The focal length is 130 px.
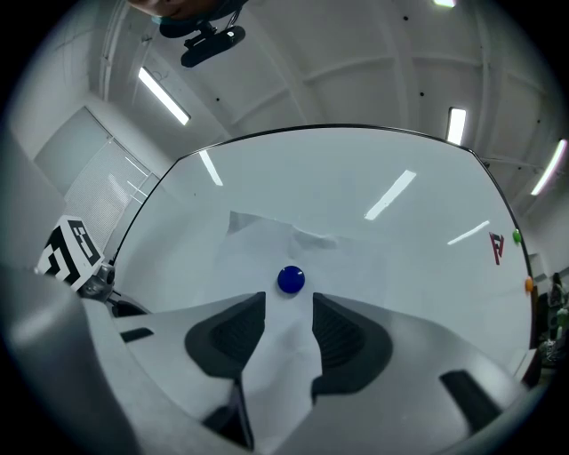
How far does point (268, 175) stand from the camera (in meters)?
0.254

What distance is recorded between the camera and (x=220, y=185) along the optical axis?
0.283 metres

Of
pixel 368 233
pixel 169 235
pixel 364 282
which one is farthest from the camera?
pixel 169 235

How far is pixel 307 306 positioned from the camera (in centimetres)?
12.5

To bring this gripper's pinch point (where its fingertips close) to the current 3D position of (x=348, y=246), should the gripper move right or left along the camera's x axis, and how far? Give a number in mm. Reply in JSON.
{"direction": "right", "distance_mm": 79}

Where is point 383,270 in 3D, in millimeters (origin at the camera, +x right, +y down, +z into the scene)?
(106, 48, 124)

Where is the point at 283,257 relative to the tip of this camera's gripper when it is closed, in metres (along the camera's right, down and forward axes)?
(0.003, -0.016, 0.053)

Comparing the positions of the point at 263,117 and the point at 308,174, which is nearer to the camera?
the point at 308,174

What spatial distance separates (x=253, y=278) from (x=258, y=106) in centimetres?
297.9

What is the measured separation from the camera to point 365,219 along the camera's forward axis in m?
0.160

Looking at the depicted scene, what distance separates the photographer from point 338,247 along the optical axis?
5.87 inches

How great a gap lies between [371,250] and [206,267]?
0.221 m

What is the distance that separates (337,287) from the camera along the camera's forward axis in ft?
0.418

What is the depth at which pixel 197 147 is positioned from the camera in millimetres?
2738

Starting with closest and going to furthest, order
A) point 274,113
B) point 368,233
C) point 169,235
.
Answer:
1. point 368,233
2. point 169,235
3. point 274,113

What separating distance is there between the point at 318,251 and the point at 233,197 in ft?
0.615

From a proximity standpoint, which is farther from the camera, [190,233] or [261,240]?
[190,233]

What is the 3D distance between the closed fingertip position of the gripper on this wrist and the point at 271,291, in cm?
4.1

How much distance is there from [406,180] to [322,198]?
0.505 feet

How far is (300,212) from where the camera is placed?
18.9 cm

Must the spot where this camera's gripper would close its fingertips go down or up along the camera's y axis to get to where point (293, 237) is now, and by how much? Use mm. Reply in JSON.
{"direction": "up", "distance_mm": 39}

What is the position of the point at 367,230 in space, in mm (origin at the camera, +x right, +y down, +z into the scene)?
(101, 5, 151)

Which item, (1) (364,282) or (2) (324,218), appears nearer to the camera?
(1) (364,282)

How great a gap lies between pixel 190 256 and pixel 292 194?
0.201 meters

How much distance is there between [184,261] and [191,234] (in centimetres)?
5.5

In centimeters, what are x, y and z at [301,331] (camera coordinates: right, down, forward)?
(1.5, 10.4, 11.3)

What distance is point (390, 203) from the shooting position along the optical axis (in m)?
0.162
